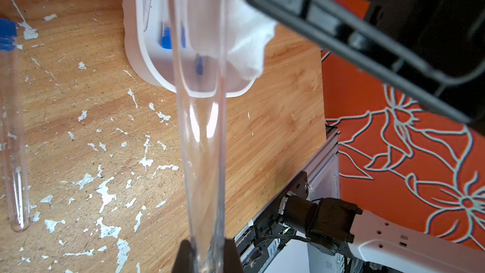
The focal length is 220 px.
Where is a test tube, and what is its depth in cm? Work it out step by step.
Location: (1, 27)
Edges: (1, 19), (18, 231)
Size in the image = √((18 - 1)² + (231 - 19)²) = 213 px
Real size ≈ 15.9 cm
Distance = focal length × real size / size in the image = 220 × 15.9 / 213 = 16.4 cm
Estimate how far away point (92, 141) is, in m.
0.224
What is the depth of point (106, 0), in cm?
22.0
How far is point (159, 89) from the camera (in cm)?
26.7
